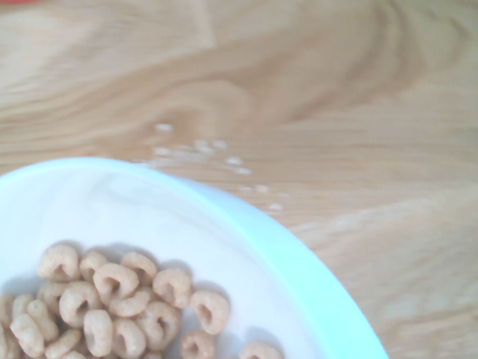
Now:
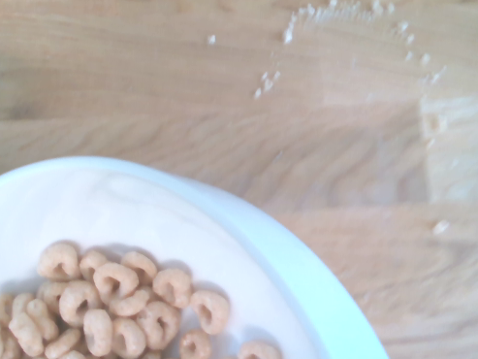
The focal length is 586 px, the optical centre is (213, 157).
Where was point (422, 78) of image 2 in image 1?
[260, 208]
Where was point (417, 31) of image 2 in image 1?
[250, 159]
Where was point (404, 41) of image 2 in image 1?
[238, 172]
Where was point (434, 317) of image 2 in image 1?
out of view
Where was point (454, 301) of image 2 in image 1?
out of view
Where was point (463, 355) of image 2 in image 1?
out of view
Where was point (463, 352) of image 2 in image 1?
out of view
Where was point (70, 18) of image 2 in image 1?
out of view
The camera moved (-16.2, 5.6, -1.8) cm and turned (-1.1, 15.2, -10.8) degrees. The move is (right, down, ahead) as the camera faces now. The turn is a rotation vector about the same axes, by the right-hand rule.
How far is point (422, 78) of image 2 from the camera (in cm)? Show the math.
Match in image 1: (260, 208)
Lens distortion: small
Without the rotation = (260, 208) rotated by (1.1, -15.2, 10.8) degrees = (95, 191)
Parallax in x = 95 - 422 = -327 px
Pixels from centre = 95 - 213 = -118 px
Depth = (focal length * move right - pixels from centre * move ahead) / parallax = (586 * (-16.2) - (-118) * (-1.8)) / (-327) = (-9493.2 - 212.4) / (-327) = -9705.6 / (-327) = 29.7 cm
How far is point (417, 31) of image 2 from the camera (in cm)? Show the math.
Match in image 1: (250, 159)
Lens distortion: small
Without the rotation = (250, 159) rotated by (1.1, -15.2, 10.8) degrees = (94, 140)
Parallax in x = 94 - 417 = -323 px
Pixels from centre = 94 - 213 = -119 px
Depth = (focal length * move right - pixels from centre * move ahead) / parallax = (586 * (-16.2) - (-119) * (-1.8)) / (-323) = (-9493.2 - 214.2) / (-323) = -9707.4 / (-323) = 30.1 cm
